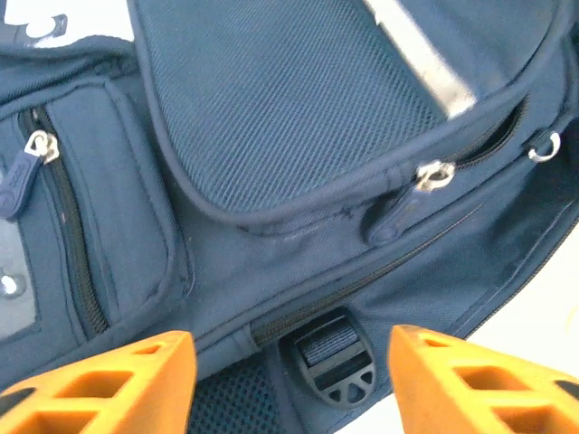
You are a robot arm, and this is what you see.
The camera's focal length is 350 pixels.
pixel x=169, y=353 depth	3.1 inches
farther from viewpoint pixel x=487, y=63 vs pixel x=77, y=390	pixel x=487, y=63
distance from pixel x=77, y=390 to pixel x=487, y=63	5.9 inches
farther of pixel x=438, y=62 and pixel x=42, y=403	pixel x=438, y=62
camera-to-pixel x=474, y=259 distance	6.5 inches
pixel x=130, y=389 depth estimate	2.5 inches
